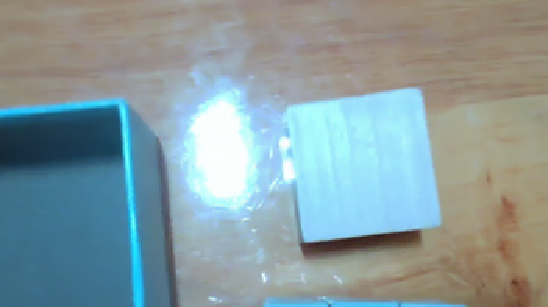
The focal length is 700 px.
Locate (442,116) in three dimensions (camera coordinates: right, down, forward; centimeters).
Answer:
(7.1, -1.5, 30.4)

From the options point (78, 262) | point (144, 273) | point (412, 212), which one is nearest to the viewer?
point (144, 273)

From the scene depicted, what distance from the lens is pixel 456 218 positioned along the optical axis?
298 mm

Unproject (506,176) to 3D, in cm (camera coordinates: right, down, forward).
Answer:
(9.7, 1.0, 30.1)

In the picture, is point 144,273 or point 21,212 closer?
point 144,273

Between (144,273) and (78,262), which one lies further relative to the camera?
(78,262)

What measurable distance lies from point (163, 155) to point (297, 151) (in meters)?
0.074

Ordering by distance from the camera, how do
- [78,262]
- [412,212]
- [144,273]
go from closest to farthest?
[144,273] < [412,212] < [78,262]

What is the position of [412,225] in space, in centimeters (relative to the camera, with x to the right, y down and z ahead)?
(4.8, 2.5, 24.7)

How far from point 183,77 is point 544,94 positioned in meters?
0.152

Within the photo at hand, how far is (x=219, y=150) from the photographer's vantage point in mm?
300

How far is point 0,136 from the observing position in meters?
0.250

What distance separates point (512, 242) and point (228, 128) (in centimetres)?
12.7

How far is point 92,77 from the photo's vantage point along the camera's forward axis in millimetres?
303

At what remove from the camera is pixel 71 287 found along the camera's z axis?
0.944 ft

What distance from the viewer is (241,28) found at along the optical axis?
307 mm

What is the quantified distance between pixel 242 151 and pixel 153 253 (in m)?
0.069

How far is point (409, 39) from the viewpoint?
12.14 inches

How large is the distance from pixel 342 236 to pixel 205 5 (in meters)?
0.124

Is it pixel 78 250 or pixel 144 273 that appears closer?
pixel 144 273

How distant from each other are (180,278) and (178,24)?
0.109 m

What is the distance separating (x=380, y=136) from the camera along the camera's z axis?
0.251m

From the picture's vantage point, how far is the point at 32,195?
29.2 centimetres
